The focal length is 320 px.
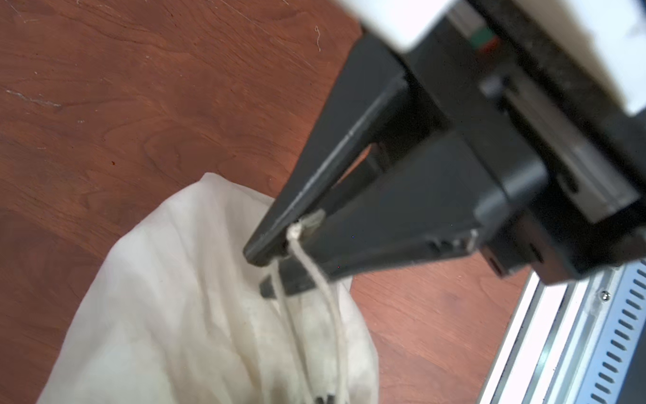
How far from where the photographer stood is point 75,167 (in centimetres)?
32.5

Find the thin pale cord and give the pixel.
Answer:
[295, 233]

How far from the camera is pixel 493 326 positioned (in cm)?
32.2

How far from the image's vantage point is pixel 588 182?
0.240ft

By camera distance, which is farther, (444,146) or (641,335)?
(641,335)

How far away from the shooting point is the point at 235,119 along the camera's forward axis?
1.123ft

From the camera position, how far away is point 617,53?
0.210 ft

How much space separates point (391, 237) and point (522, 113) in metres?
0.045

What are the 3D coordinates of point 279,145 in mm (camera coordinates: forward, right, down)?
(340, -46, -54)

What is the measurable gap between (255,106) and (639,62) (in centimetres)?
31.7

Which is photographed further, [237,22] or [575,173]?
[237,22]

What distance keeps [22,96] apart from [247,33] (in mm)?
233

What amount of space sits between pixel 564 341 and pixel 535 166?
0.349 m

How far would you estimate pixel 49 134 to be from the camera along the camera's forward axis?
329 millimetres

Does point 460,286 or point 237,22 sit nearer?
point 460,286

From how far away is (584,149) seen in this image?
7.4 cm

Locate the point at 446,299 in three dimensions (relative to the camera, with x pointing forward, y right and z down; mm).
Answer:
(324, 128, 95)

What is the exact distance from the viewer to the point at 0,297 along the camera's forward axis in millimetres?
300
